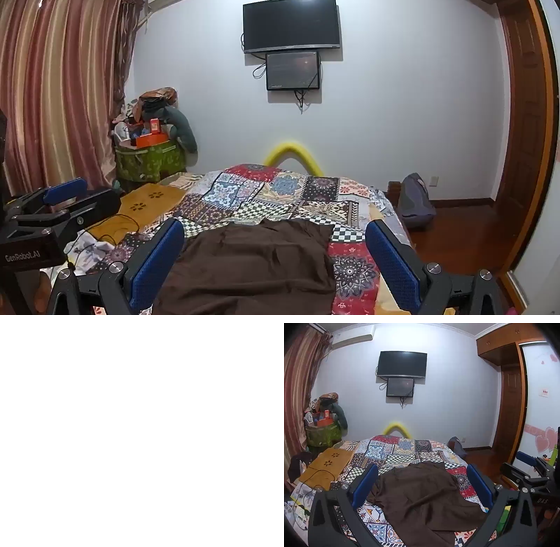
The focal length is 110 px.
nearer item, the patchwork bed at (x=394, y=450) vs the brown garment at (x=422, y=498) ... The brown garment
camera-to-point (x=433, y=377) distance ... 1.51 m
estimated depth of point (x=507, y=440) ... 1.65 m
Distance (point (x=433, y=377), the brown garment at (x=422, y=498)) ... 1.65 m
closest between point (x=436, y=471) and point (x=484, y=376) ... Point (x=436, y=471)
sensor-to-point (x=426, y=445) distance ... 0.93 m
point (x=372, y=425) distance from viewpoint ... 1.56 m
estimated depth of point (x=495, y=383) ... 1.74 m
